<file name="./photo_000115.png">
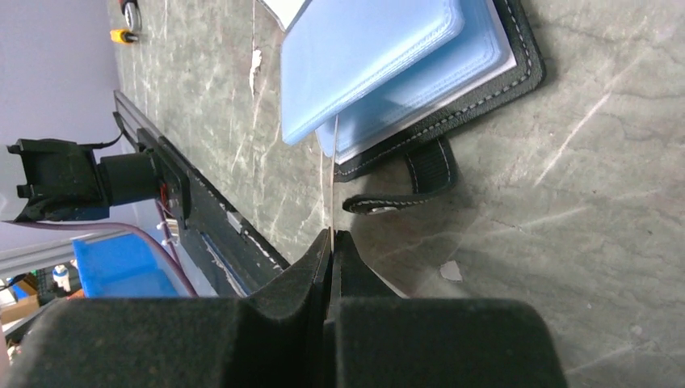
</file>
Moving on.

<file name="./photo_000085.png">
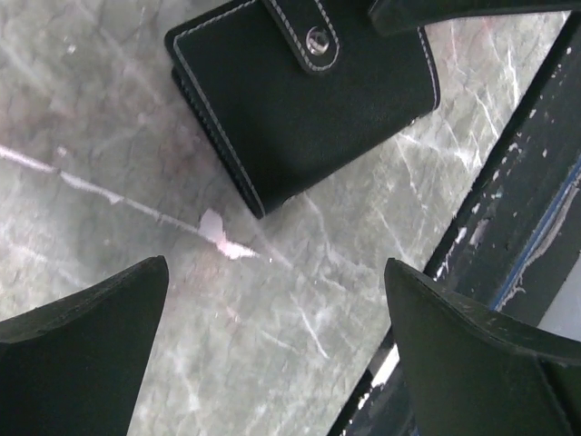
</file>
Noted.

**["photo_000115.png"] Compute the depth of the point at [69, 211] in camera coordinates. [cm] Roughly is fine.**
About 38 cm.

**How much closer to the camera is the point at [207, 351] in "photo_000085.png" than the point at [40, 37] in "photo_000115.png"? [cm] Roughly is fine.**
35 cm.

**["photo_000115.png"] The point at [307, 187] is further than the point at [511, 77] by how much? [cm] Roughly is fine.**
About 10 cm.

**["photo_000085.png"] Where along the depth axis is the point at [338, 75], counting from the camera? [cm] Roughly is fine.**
About 16 cm.

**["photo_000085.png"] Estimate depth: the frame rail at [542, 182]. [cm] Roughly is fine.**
About 25 cm.

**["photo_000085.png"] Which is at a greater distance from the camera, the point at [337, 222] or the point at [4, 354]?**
The point at [337, 222].

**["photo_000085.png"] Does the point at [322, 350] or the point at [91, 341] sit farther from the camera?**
The point at [322, 350].

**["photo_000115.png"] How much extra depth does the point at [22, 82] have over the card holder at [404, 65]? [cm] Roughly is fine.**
About 45 cm.

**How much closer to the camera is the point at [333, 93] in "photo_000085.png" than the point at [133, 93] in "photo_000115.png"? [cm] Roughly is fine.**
37 cm.

